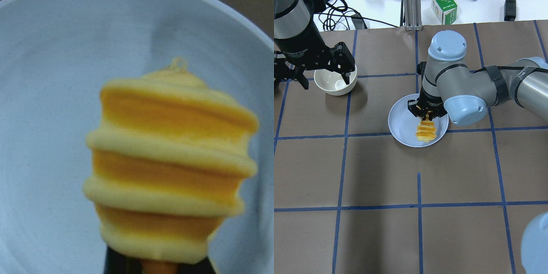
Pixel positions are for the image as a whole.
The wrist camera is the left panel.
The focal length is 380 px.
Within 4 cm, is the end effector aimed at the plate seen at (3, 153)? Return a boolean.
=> false
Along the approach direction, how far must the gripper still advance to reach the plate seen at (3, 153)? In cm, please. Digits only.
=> 4.5
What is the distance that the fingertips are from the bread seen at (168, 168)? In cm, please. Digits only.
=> 6.0
